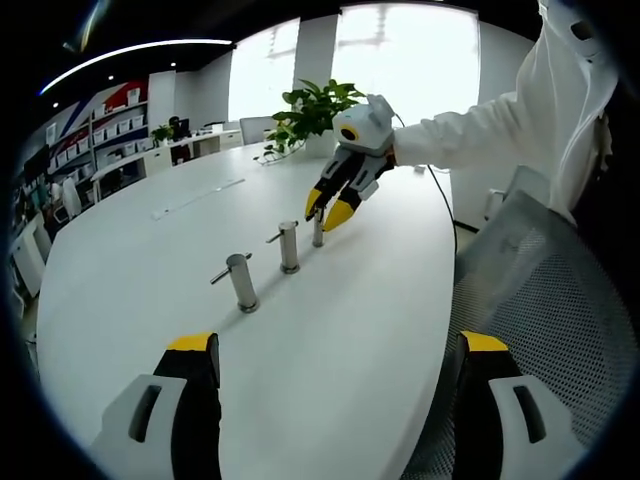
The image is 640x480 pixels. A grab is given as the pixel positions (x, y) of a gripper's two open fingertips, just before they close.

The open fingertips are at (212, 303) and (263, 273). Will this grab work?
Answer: Yes

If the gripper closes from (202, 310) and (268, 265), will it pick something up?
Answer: Yes

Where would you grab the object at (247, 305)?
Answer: [[223, 279], [258, 290]]

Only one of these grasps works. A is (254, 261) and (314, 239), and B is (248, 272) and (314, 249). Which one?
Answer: A

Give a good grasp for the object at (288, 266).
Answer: [[275, 245], [302, 247]]

